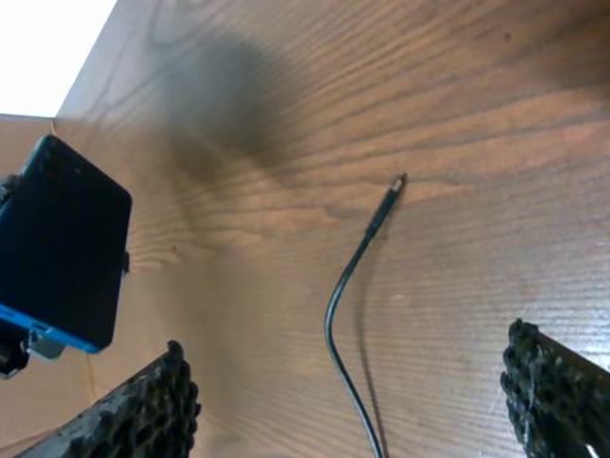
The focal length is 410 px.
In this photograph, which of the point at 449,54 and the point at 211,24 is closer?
the point at 449,54

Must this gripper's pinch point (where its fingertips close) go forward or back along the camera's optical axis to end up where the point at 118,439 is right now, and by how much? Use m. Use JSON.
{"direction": "back", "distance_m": 0.022}

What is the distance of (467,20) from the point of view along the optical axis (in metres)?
0.19

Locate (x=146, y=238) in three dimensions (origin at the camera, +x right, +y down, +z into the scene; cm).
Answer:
(-20.2, 1.2, 54.6)

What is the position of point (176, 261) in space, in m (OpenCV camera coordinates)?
(-0.146, 0.037, 0.483)

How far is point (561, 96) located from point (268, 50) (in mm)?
217

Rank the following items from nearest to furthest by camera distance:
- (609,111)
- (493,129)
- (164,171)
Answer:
(609,111) → (493,129) → (164,171)

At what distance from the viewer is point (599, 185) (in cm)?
15.8

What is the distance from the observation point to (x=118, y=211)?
31.3 cm

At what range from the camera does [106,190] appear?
1.035 ft

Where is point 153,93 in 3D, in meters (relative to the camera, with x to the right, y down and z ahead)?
(-0.174, -0.156, 0.488)

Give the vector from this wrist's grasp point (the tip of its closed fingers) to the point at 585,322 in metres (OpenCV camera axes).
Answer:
(0.113, 0.006, 0.072)

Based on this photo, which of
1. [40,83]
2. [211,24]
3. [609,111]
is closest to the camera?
[609,111]

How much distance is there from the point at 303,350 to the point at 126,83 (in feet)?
1.41

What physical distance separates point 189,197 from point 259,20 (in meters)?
0.19

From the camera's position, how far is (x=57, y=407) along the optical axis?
83.3cm

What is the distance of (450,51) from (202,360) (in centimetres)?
39.0

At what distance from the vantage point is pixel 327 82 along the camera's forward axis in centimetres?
27.1

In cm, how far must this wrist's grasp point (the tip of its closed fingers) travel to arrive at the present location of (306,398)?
24.6

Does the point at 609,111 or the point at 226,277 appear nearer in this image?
the point at 609,111

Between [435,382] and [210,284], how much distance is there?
0.26m

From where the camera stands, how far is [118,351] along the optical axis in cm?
68.8

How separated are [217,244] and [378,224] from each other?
0.667 ft

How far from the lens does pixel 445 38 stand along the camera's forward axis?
203 mm

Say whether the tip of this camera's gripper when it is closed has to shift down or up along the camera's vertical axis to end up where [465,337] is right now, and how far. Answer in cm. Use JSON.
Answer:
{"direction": "down", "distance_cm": 2.3}

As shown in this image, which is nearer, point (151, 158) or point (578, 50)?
point (578, 50)

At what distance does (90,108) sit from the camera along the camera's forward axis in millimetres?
680
